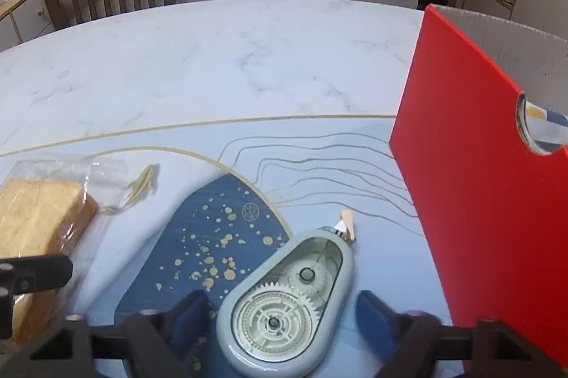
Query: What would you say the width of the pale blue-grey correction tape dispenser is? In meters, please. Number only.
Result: 0.047
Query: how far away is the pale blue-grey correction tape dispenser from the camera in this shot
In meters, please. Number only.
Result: 0.144
